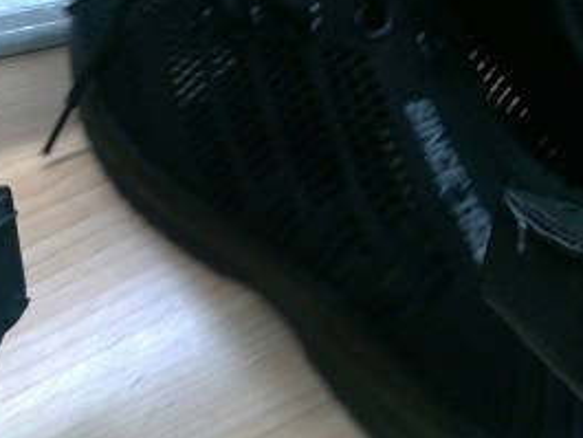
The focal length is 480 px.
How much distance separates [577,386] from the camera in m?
0.08

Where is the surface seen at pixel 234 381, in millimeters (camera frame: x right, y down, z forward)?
(-19, 52, 153)

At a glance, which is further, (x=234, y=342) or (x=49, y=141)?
(x=49, y=141)

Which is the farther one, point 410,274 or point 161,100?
point 161,100

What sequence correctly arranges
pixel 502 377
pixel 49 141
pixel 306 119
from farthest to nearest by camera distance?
pixel 49 141 > pixel 306 119 > pixel 502 377

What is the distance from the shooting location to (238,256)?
15.9 cm

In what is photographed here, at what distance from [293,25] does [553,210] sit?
103mm

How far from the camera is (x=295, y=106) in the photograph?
0.501 feet

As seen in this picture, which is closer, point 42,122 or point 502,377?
point 502,377

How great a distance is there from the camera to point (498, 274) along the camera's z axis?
9.1cm

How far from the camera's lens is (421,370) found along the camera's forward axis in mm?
138

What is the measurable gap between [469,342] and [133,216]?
11.9cm

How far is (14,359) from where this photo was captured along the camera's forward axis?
13.7cm

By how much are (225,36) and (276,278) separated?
8.3 cm

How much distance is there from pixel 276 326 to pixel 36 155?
115mm

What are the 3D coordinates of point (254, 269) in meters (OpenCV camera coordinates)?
(-0.013, 0.017, 0.159)

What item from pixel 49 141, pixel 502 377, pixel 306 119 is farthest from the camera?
pixel 49 141

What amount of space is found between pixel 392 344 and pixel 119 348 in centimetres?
8.4

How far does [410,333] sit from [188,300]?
73 millimetres

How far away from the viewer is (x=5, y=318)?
0.257ft

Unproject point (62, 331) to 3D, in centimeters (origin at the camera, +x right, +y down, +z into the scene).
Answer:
(-7.4, 3.6, 14.5)

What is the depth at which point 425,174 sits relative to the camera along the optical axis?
0.488ft

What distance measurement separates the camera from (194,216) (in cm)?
15.9
